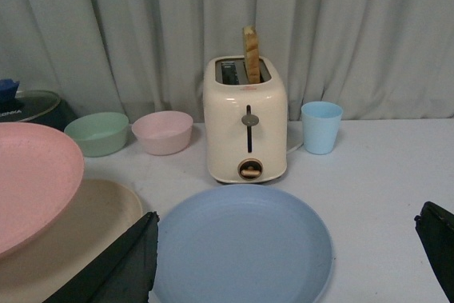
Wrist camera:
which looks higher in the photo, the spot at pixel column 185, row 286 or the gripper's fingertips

In the photo, the gripper's fingertips appear higher than the spot at pixel column 185, row 286.

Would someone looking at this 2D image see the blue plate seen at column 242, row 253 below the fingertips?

Yes.

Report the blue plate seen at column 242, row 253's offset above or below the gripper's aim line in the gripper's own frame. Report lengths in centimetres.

Go 25.5 centimetres down.

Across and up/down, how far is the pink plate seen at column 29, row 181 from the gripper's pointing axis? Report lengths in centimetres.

The gripper should go 28.7 centimetres to the left and 17.4 centimetres down.

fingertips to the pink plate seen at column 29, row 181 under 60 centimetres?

Yes.

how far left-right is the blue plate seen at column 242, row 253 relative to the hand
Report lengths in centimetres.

My estimate is 1.8 centimetres to the left.

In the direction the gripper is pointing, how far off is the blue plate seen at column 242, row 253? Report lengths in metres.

About 0.202 metres.

